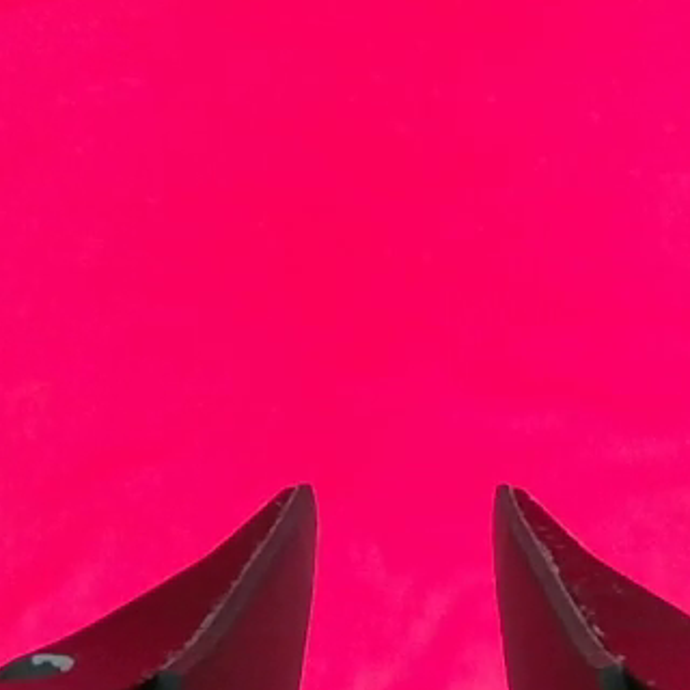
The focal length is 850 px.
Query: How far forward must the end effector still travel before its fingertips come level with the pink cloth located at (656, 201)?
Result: About 0.100 m.
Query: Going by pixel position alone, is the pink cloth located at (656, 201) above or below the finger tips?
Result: Above.
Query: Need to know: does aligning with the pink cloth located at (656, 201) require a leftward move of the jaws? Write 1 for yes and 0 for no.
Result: 0
